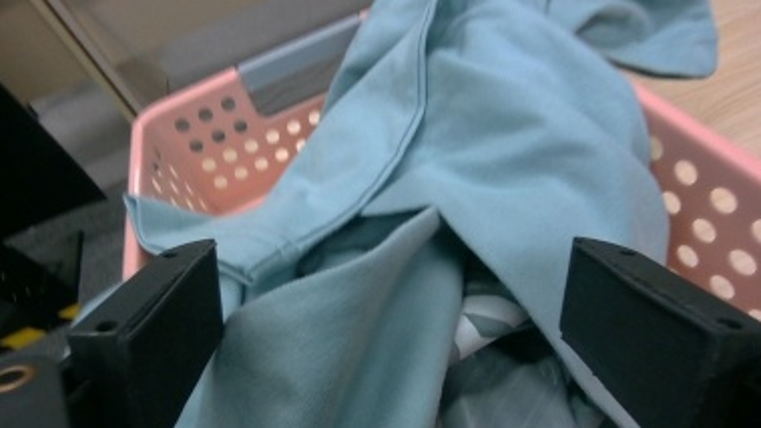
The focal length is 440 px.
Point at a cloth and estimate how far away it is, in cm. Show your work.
Position in the image: (470, 161)
Opposite edges: (135, 228), (667, 228)
Size in the image = 667 - 135 = 532 px
True size ≈ 20.5 cm
Distance = focal length · true size / size in the image = 440 · 20.5 / 532 = 17.0 cm
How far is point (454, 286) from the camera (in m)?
0.131
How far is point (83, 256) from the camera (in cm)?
130.3
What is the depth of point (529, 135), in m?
0.147
